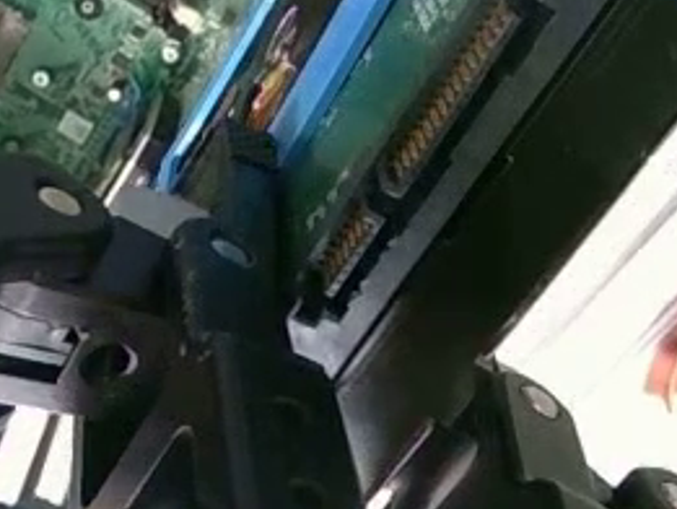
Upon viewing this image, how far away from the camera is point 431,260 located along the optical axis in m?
0.13

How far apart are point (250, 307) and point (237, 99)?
0.267 ft

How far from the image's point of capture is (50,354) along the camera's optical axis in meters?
0.11

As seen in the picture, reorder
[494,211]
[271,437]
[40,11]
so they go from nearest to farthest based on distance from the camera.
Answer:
[271,437] < [494,211] < [40,11]

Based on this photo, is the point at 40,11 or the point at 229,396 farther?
the point at 40,11

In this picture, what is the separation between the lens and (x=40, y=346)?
0.347 feet

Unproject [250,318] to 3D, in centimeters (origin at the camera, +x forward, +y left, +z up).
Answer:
(11.1, 1.0, -0.7)

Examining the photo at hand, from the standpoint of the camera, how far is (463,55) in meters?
0.12

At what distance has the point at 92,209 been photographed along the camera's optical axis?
0.11 m

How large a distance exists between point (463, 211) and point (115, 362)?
0.05 meters

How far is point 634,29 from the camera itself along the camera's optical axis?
0.387ft

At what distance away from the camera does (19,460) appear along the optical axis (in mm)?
436

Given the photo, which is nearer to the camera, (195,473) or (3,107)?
(195,473)

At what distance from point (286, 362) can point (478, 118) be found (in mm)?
42

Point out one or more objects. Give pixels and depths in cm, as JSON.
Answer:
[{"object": "disk", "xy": [431, 61], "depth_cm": 12.5}]

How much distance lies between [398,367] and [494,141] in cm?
3.1

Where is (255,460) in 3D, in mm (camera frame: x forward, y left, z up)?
(82, 7, -16)

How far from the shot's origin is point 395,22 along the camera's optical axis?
142 millimetres
